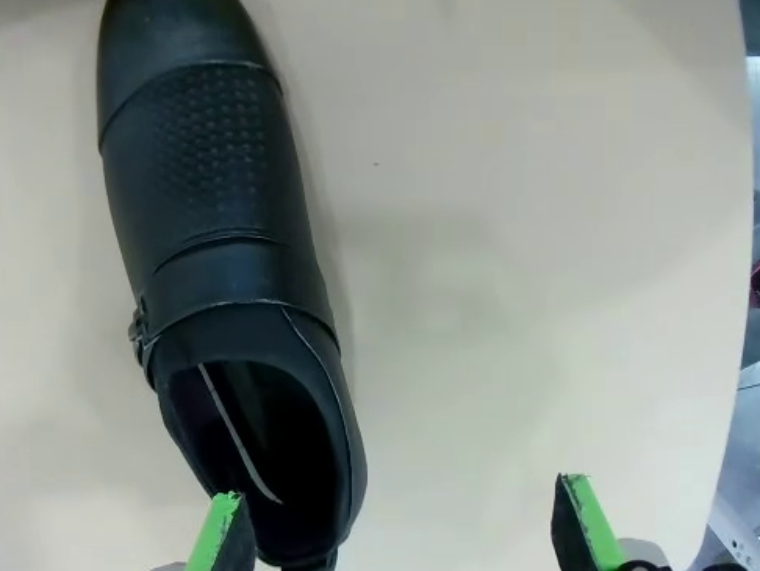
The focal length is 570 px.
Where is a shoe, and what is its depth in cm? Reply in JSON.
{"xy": [232, 332], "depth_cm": 17.6}
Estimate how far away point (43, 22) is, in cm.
22.0
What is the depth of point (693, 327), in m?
0.294
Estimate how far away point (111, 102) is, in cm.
20.5
